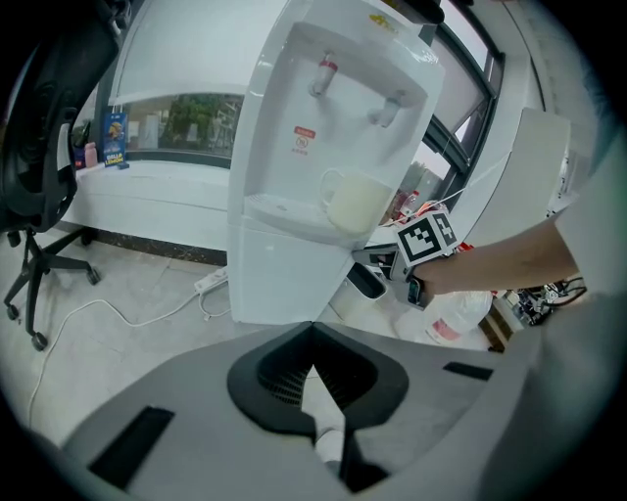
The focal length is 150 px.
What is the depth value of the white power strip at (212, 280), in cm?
The white power strip at (212, 280) sits about 51.9 cm away.
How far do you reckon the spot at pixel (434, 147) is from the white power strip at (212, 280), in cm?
Looks like 155.4 cm.
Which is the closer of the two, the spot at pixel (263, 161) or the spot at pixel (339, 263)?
I'd say the spot at pixel (263, 161).
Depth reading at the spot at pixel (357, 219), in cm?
22.1 cm, roughly.
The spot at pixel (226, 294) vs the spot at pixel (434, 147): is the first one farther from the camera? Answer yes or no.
no
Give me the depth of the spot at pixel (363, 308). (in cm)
The camera is 57.4 cm from the spot at pixel (363, 308).
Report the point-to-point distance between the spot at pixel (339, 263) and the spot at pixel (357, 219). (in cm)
Estimated: 15.3 cm.
